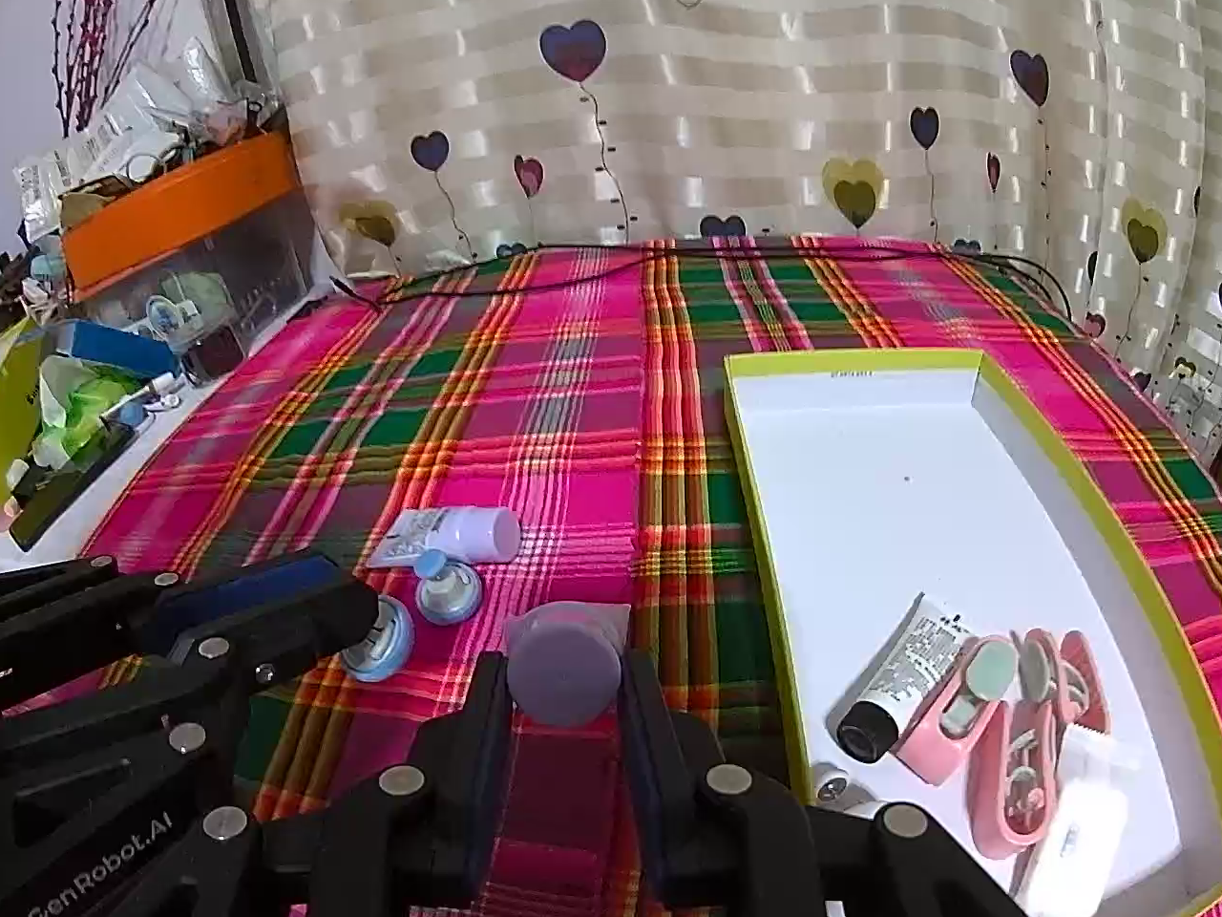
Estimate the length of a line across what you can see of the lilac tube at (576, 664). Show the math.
Physical size ≈ 2.2 cm
Edge pixels: (507, 660), (620, 668)
Apparent size = √((620 - 507)² + (668 - 660)²) = 113 px
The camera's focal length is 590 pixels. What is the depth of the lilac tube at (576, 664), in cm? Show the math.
Distance from the camera = focal length · physical size / apparent size = 590 · 2.2 / 113 = 11.5 cm
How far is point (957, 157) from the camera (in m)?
0.422
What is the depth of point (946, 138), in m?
0.410
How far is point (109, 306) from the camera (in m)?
0.532
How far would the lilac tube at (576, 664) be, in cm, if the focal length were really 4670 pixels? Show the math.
Distance from the camera = focal length · physical size / apparent size = 4670 · 2.2 / 113 = 90.9 cm
